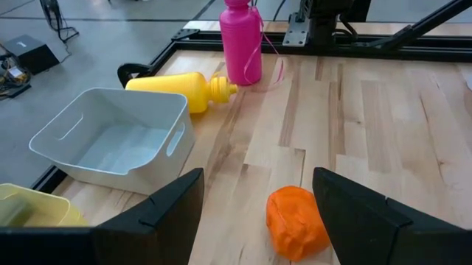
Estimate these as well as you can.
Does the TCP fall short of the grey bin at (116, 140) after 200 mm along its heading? yep
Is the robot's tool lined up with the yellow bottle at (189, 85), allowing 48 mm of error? nope
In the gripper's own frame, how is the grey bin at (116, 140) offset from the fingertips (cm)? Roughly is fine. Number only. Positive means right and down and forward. -22, 9, 29
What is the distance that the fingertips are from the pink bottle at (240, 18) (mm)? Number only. 359
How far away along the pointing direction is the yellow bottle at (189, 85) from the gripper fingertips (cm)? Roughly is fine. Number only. 31
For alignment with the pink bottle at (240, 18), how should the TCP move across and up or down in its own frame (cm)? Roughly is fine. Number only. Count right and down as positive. -1, -10
